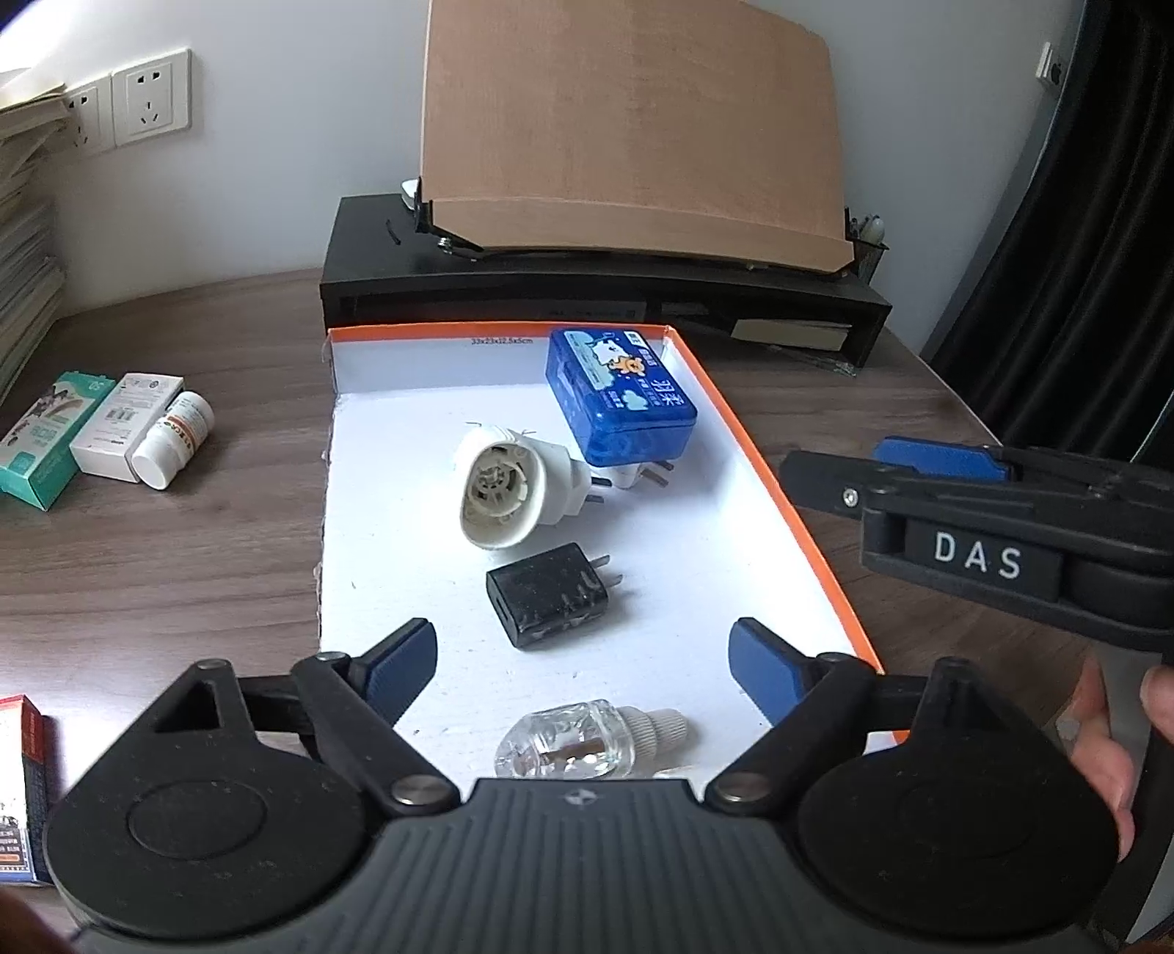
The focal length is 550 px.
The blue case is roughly 64 mm across.
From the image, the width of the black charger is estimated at 50 mm.
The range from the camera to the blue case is 276 mm.
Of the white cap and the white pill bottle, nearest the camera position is the white cap.
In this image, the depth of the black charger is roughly 237 mm.
